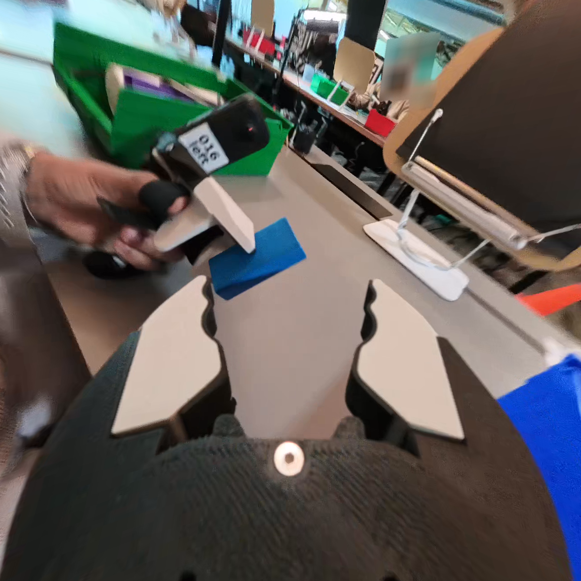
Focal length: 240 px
### Point (356, 7) to point (95, 49), how far?
Options: 0.9 feet | 6.3 feet | 1.8 feet | 3.3 feet
6.3 feet

### What depth does the camera see point (438, 211) at?
Options: 3.7 feet | 7.1 feet
7.1 feet

### From this vantage point, how far off is point (236, 10)?
Options: 14.9 feet | 9.8 feet | 6.5 feet
14.9 feet

### Depth-wise, point (245, 548) or point (95, 49): which comes first?
Options: point (95, 49) | point (245, 548)
point (245, 548)

### How far does the camera sit from point (538, 361)?
Options: 2.7 feet | 1.4 feet
1.4 feet

### Tell me the distance between the camera and point (356, 7).
Options: 4.9 feet | 2.7 feet
4.9 feet

